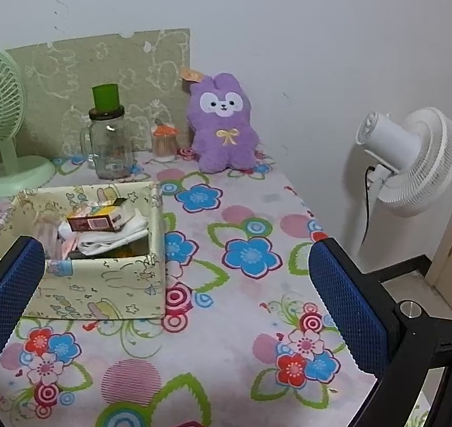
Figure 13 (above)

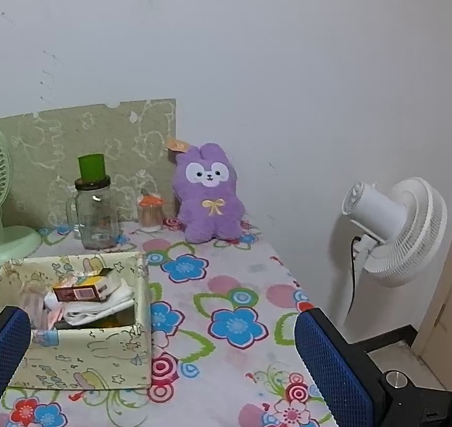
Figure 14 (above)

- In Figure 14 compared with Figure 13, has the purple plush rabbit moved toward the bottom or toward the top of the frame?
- Toward the bottom
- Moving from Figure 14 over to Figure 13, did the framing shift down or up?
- Down
